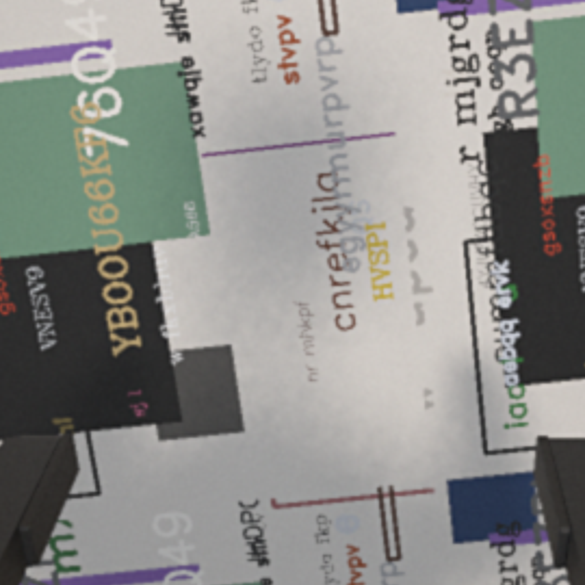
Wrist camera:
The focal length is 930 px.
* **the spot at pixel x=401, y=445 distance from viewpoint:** 8.4 inches
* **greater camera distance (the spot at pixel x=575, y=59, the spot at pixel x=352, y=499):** the spot at pixel x=352, y=499
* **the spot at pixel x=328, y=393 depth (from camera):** 8.4 inches
